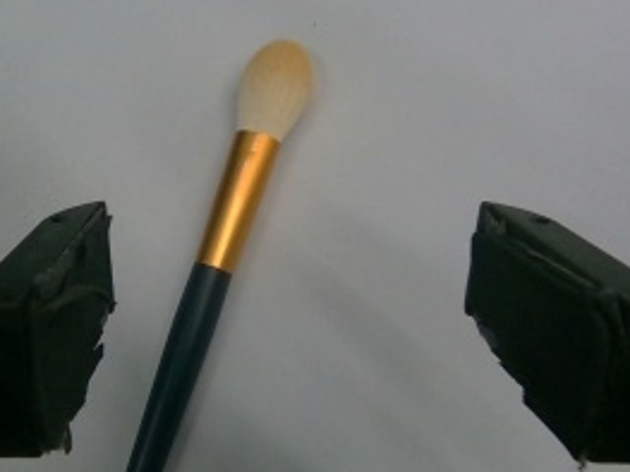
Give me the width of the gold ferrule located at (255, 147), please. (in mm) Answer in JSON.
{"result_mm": 13}
